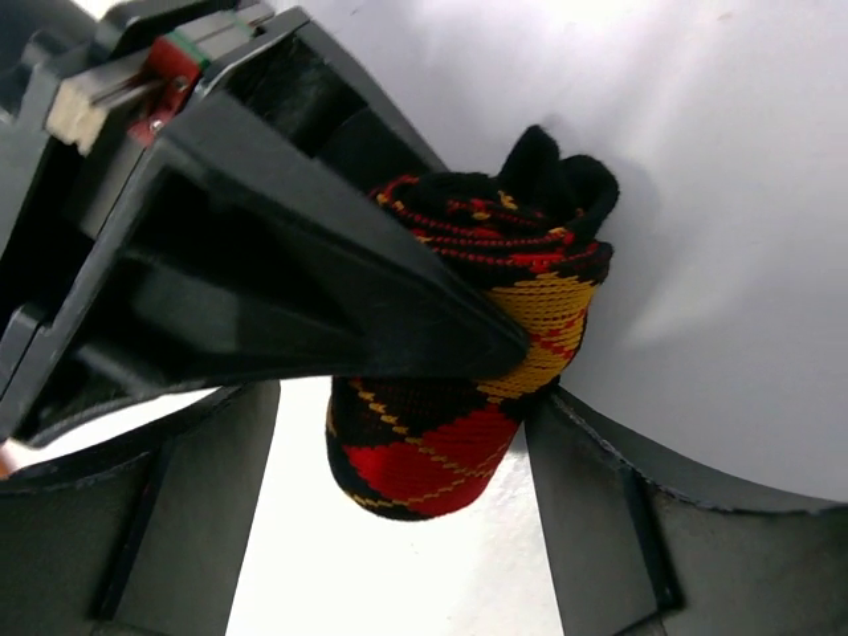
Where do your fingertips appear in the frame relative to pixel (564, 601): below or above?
Above.
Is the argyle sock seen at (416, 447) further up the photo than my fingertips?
No.
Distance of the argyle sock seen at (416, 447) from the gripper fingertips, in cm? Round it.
3 cm.
